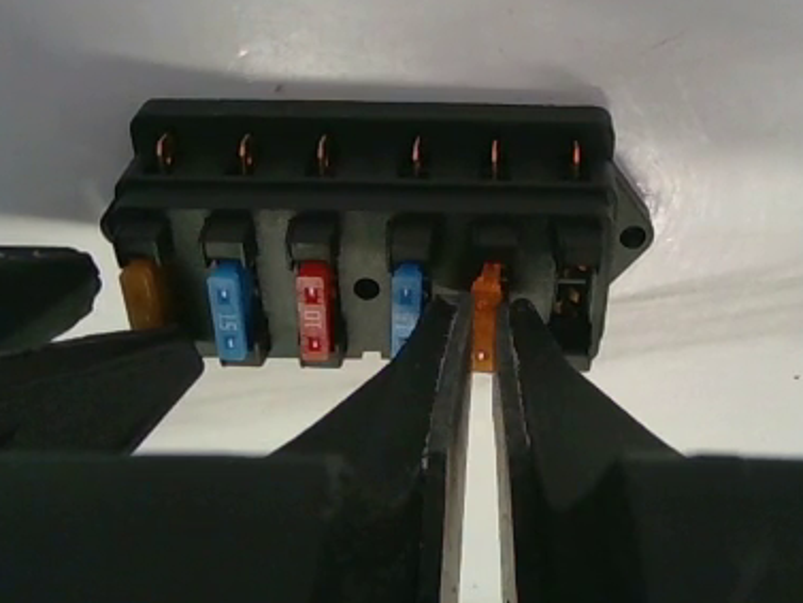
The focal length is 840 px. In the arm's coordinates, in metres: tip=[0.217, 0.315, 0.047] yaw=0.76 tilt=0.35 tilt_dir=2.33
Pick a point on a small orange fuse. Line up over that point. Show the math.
Small orange fuse: at (488, 282)
Going straight down, the gripper lands at: (468, 282)
Error right in the picture ≈ 0.004 m
Error up in the picture ≈ 0.004 m
Picture right, in the arm's axes = (cos(yaw), sin(yaw)) = (cos(0.76), sin(0.76)) = (0.725, 0.689)
Picture up, in the arm's axes = (-sin(yaw), cos(yaw)) = (-0.689, 0.725)
Move = error right × picture right + error up × picture up = 0.004 × (0.725, 0.689) + 0.004 × (-0.689, 0.725) = (0.000, 0.006) m
Goal = tip + move = (0.217, 0.315) + (0.000, 0.006) = (0.217, 0.321) m
Length of the move = √(0.000² + 0.006²) = 0.006 m
Lined up already (within 0.02 m)? 0.006 < 0.02, so yes
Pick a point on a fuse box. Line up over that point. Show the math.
Fuse box: at (275, 229)
Going straight down, the gripper lands at: (468, 282)
Error right in the picture ≈ -0.035 m
Error up in the picture ≈ 0.011 m
Picture right, in the arm's axes = (cos(yaw), sin(yaw)) = (cos(0.76), sin(0.76)) = (0.725, 0.689)
Picture up, in the arm's axes = (-sin(yaw), cos(yaw)) = (-0.689, 0.725)
Move = error right × picture right + error up × picture up = -0.035 × (0.725, 0.689) + 0.011 × (-0.689, 0.725) = (-0.033, -0.016) m
Goal = tip + move = (0.217, 0.315) + (-0.033, -0.016) = (0.184, 0.299) m
Length of the move = √((-0.033)² + (-0.016)²) = 0.037 m
Lined up already (within 0.02 m)? 0.037 ≥ 0.02, so no
